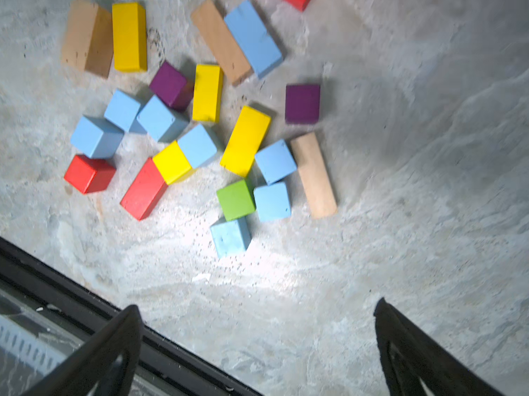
If the light blue cube at [96, 137] is dragged toward the light sky-blue matte brick at [252, 37], which side of the light blue cube at [96, 137] leads, left or right? right
Which side edge of the image is the light blue cube at [96, 137] close to, left or right? left
